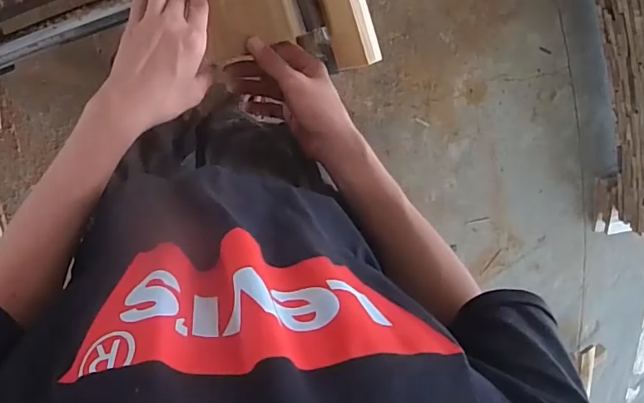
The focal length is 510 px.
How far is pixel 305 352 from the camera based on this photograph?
24.3cm

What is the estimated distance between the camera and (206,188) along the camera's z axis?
1.225 ft

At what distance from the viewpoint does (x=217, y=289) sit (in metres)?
0.294

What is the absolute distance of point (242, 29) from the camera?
0.496m

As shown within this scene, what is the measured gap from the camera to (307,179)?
511mm

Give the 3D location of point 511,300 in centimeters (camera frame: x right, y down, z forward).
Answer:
(16.7, 8.6, 41.6)

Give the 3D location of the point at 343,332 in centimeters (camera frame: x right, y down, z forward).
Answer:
(1.4, 6.9, 26.5)

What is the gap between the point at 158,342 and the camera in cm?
23.0

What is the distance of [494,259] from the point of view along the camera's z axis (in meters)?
1.697

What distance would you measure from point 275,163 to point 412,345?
28.2 cm

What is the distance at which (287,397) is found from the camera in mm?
214

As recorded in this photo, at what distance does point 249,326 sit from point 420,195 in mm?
1381

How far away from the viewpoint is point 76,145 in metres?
0.396

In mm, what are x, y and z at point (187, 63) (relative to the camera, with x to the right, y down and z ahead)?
(-117, -121, 427)

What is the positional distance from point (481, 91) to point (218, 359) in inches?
57.61

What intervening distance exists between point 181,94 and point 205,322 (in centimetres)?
24.0
